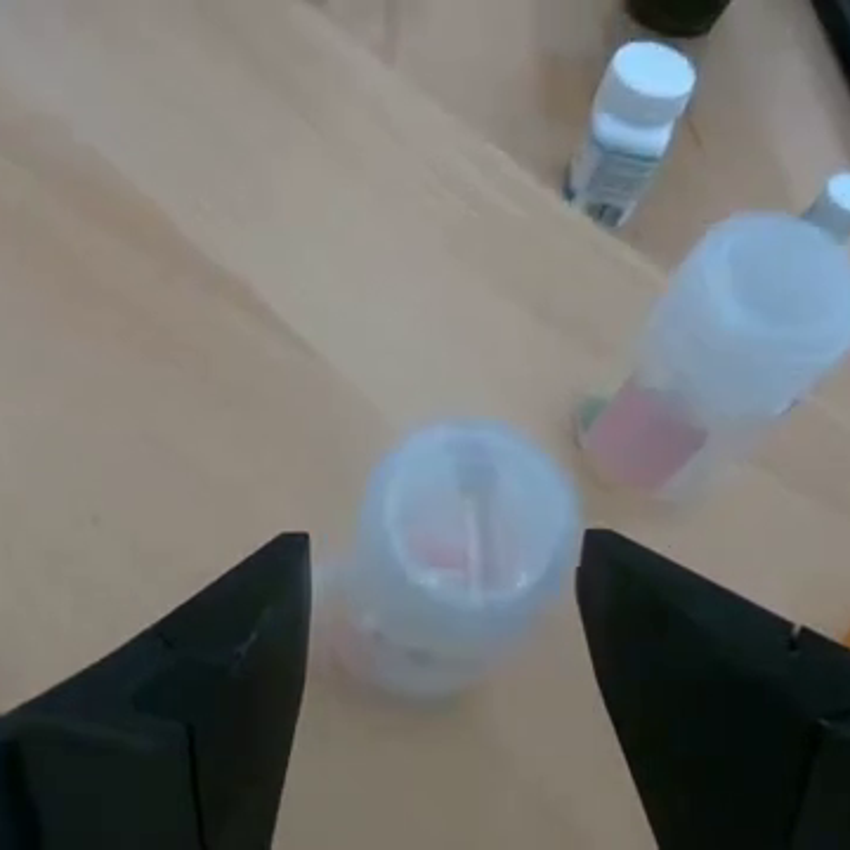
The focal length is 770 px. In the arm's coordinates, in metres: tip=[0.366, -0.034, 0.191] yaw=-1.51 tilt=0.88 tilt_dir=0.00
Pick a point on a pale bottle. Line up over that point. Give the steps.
Pale bottle: at (452, 556)
Going straight down, the gripper lands at: (443, 558)
Error right in the picture ≈ 0.000 m
Error up in the picture ≈ -0.002 m
Picture right, in the arm's axes = (cos(yaw), sin(yaw)) = (cos(-1.51), sin(-1.51)) = (0.061, -0.998)
Picture up, in the arm's axes = (-sin(yaw), cos(yaw)) = (0.998, 0.061)
Move = error right · picture right + error up · picture up = 0.000 · (0.061, -0.998) + (-0.002) · (0.998, 0.061) = (-0.002, 0.000) m
New position = tip + move = (0.366, -0.034) + (-0.002, 0.000) = (0.364, -0.034) m
Length of the move = √((-0.002)² + 0.000²) = 0.002 m
Lined up before the move (within 0.02 m)? 0.002 < 0.02, so yes
